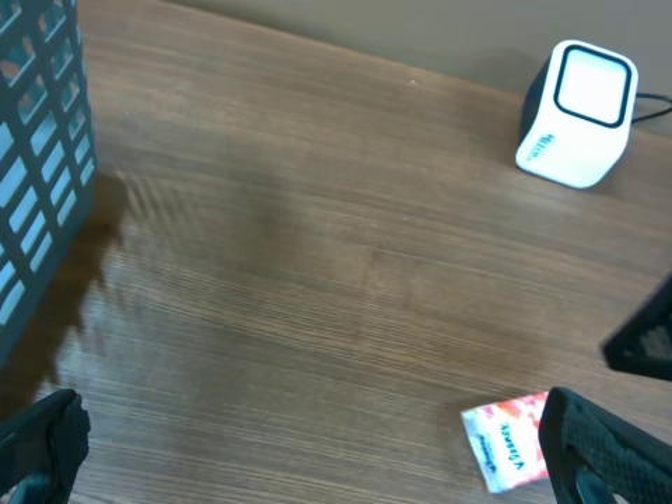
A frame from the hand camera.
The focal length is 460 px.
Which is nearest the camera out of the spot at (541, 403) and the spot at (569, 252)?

the spot at (541, 403)

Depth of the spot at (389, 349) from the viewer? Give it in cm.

about 34.2 centimeters

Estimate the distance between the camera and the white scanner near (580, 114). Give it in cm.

about 44.8 centimeters

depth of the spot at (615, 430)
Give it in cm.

about 7.5 centimeters

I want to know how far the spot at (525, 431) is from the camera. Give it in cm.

about 29.4 centimeters

